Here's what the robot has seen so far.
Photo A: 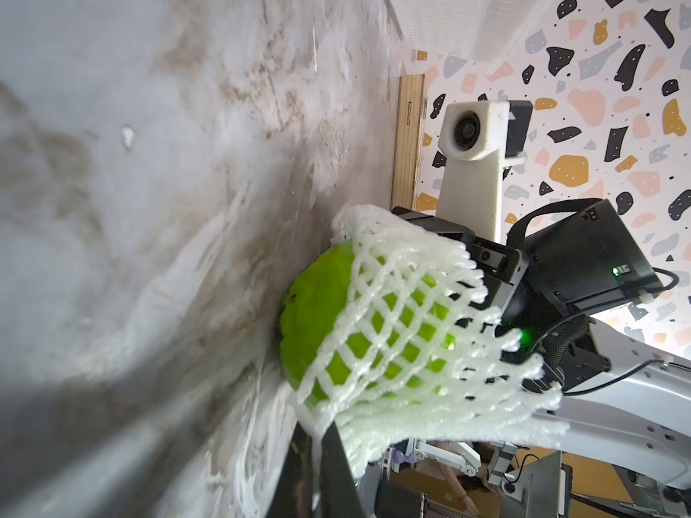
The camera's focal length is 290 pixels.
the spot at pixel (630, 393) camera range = 278 millimetres
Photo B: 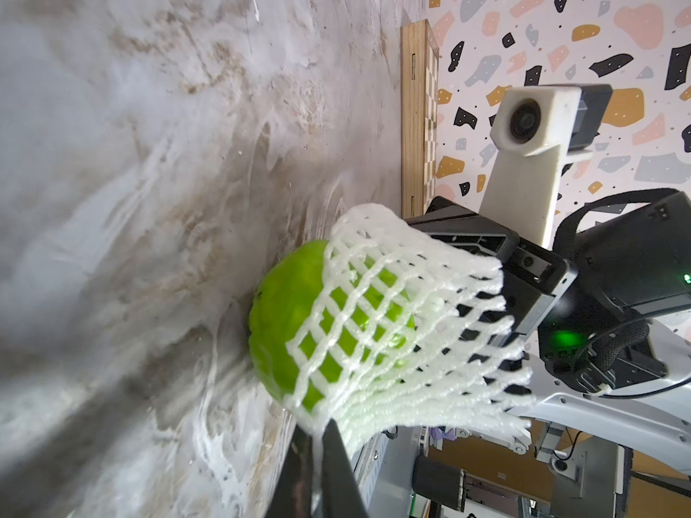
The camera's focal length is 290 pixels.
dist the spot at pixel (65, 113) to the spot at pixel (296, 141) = 107 millimetres
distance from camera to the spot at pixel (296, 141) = 161 millimetres
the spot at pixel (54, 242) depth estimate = 64 millimetres
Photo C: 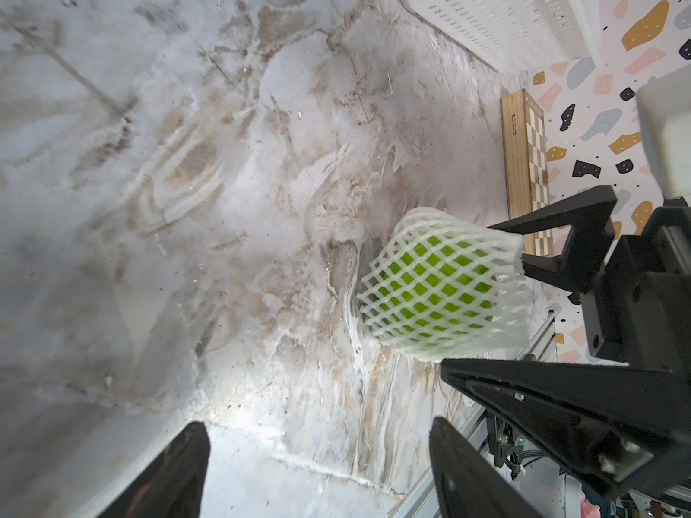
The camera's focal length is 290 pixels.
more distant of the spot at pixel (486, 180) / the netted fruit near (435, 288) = the spot at pixel (486, 180)
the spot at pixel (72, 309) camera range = 89 millimetres
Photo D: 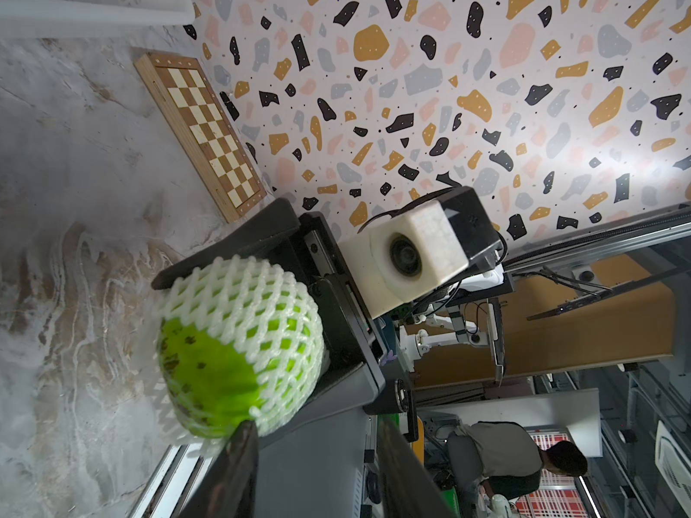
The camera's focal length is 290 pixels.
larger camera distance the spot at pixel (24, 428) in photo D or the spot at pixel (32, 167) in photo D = the spot at pixel (32, 167) in photo D
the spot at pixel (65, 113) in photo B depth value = 65 millimetres
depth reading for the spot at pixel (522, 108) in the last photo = 607 millimetres
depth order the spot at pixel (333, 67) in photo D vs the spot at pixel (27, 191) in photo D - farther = the spot at pixel (333, 67) in photo D
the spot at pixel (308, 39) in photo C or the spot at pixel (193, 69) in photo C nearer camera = the spot at pixel (193, 69) in photo C
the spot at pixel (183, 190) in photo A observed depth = 69 millimetres
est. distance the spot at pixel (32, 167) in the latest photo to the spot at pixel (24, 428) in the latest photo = 210 millimetres
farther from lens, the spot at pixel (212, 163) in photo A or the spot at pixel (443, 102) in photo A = the spot at pixel (443, 102) in photo A
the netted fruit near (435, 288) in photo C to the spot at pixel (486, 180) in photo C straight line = 278 millimetres
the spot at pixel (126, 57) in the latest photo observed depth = 382 millimetres
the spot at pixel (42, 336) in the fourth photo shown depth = 219 millimetres
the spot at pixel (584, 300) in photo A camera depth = 218 millimetres
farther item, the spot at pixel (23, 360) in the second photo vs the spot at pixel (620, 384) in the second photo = the spot at pixel (620, 384) in the second photo
